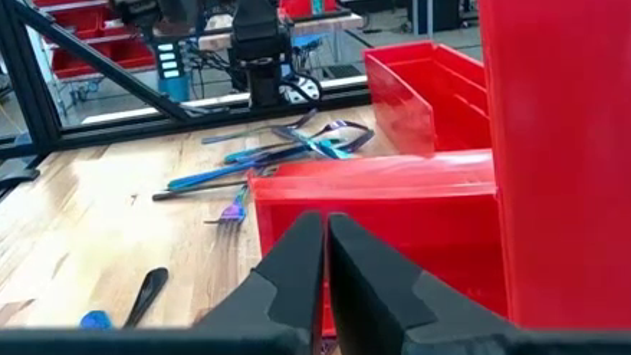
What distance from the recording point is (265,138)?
0.672 metres

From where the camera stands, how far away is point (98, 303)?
0.374m

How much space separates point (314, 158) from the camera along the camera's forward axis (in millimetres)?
591

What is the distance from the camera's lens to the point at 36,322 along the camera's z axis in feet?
1.181

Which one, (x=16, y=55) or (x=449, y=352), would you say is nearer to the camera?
(x=449, y=352)

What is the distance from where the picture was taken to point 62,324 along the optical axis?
0.356m

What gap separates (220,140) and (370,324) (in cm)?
63.3

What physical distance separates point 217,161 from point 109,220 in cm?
16.3

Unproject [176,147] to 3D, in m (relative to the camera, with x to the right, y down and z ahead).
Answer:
(-0.207, -0.045, 0.680)

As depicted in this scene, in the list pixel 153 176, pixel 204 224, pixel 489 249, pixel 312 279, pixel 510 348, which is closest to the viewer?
pixel 510 348

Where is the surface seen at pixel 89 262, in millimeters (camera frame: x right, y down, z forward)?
(-213, 80, 431)

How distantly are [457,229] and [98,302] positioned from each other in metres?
0.287

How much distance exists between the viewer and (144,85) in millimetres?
728

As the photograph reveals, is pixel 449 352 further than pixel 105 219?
No

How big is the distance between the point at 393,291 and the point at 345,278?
18 mm

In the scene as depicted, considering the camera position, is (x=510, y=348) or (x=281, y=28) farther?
(x=281, y=28)

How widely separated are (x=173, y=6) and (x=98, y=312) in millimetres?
241

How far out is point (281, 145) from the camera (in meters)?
0.638

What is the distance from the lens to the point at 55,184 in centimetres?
59.9

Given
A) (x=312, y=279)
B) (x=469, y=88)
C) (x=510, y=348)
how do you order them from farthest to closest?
1. (x=469, y=88)
2. (x=312, y=279)
3. (x=510, y=348)

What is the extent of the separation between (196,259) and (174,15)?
21.3 centimetres

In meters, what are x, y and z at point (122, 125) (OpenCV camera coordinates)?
(-0.324, -0.087, 0.762)

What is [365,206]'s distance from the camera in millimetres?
276
